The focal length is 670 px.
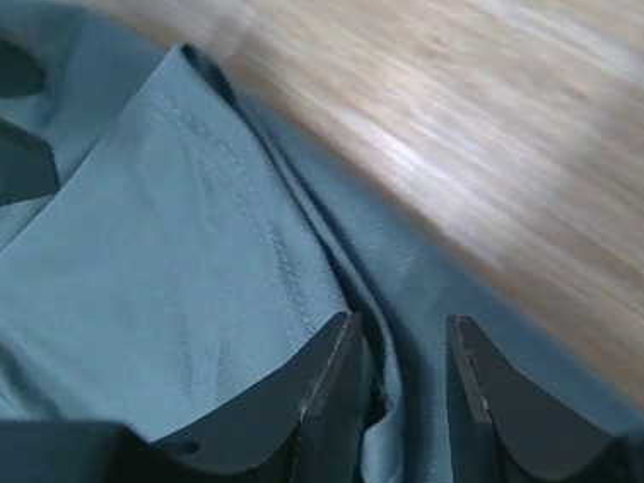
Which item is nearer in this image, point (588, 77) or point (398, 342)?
point (588, 77)

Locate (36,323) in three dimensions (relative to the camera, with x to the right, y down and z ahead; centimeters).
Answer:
(-9.2, 2.7, 23.1)

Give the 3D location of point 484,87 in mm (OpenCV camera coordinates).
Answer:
(39, -37, 156)

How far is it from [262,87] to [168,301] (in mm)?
68

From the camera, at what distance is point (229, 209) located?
18.8 cm

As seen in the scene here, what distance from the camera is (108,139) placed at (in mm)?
202

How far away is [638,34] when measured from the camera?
5.23 inches

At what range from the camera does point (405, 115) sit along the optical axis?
0.557 feet

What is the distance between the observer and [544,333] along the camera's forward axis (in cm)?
15.4

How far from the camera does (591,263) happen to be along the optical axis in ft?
0.476

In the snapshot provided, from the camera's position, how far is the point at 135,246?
206mm

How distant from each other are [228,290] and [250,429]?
11.3 centimetres

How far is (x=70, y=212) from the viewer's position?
212 mm

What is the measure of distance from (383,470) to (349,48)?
109 mm

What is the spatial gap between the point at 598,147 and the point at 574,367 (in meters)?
0.051

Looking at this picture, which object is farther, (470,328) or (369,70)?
(369,70)

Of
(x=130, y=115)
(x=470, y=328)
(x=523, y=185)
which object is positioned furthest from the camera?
(x=130, y=115)

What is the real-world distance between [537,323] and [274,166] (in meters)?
0.079

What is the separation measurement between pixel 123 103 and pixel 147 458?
6.96 inches

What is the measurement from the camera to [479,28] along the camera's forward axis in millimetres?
155

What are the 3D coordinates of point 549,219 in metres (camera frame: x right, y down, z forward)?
(0.053, -0.005, 0.150)

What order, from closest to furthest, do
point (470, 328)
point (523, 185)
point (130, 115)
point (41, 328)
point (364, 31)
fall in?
point (470, 328)
point (523, 185)
point (364, 31)
point (130, 115)
point (41, 328)

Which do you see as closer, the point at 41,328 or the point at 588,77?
the point at 588,77
